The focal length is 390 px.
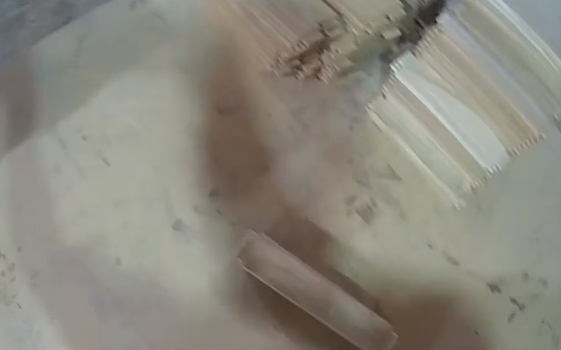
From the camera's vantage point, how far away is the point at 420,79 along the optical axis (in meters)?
0.59

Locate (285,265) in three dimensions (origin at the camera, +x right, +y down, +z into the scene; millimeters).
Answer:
(7, 116, 489)

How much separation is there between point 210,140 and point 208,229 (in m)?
0.15

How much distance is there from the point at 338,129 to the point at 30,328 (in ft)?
1.94

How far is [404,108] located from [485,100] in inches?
5.98

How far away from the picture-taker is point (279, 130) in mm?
637

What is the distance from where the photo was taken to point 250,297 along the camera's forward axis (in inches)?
21.16

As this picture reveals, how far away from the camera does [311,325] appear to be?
526 millimetres

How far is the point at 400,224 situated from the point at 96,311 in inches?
19.36

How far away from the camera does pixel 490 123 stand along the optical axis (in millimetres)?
565

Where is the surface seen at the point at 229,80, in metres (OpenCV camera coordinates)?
(-0.089, -0.168, 0.666)

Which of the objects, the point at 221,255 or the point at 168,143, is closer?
the point at 221,255

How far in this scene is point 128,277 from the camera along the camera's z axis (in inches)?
20.19

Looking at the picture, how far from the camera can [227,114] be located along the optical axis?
0.64 metres

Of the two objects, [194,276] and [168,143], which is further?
[168,143]

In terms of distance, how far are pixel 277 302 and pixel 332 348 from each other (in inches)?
4.18

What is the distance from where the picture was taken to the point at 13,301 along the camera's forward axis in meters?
0.47

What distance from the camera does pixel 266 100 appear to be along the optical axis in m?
0.66

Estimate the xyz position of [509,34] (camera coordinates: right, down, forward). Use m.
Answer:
(0.387, -0.246, 0.543)

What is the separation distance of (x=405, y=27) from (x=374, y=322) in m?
0.56
